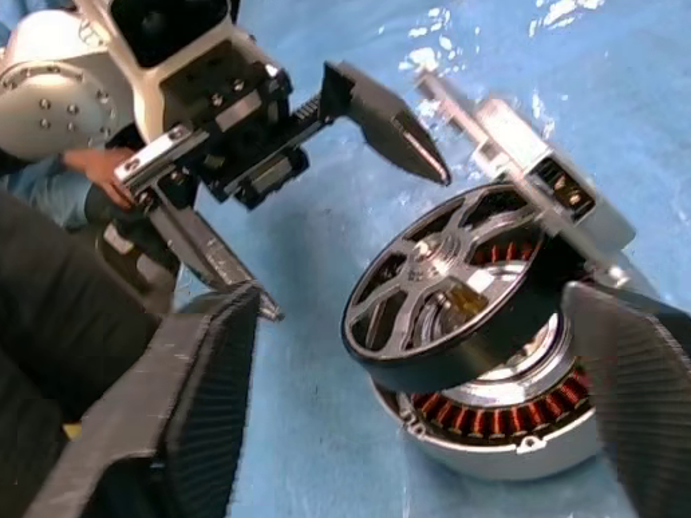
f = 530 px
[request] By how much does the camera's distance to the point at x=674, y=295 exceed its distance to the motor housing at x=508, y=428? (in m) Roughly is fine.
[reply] 0.03 metres
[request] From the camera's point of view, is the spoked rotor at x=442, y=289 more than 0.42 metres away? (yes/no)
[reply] No
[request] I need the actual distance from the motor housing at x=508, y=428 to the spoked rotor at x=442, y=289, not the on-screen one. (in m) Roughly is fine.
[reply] 0.05 metres
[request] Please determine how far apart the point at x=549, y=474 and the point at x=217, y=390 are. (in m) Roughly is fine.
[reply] 0.13 metres
